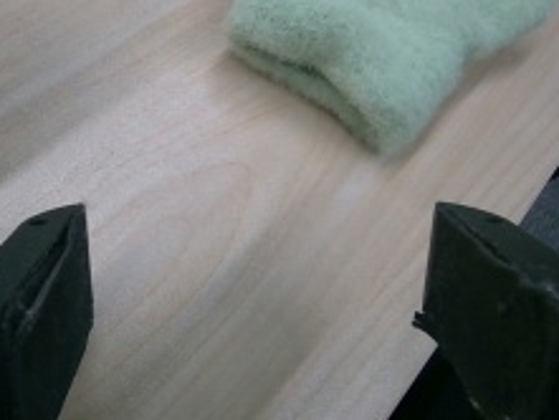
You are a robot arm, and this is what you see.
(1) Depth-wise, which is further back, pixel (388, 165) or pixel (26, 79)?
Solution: pixel (388, 165)
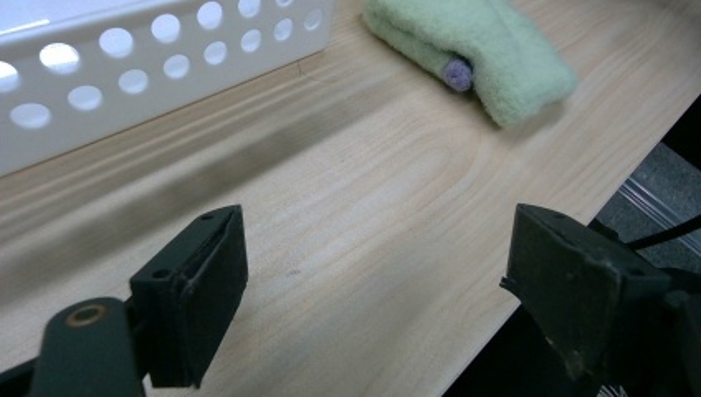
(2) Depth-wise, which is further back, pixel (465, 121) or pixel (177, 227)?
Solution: pixel (465, 121)
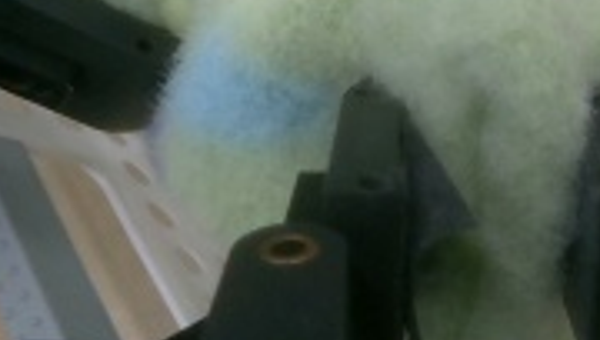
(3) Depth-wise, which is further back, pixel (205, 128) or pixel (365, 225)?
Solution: pixel (205, 128)
